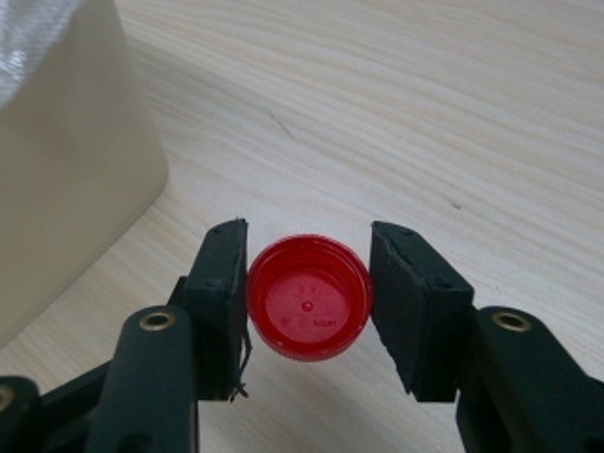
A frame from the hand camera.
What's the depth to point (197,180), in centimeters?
Depth: 18.4cm.

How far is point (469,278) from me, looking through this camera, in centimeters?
I'd say 15.8cm.

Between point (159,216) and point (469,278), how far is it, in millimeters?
Best guess: 127mm.

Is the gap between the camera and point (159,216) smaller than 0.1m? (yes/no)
no

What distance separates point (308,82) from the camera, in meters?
It's 0.221m away.

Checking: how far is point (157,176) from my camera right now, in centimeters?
17.2cm, roughly.

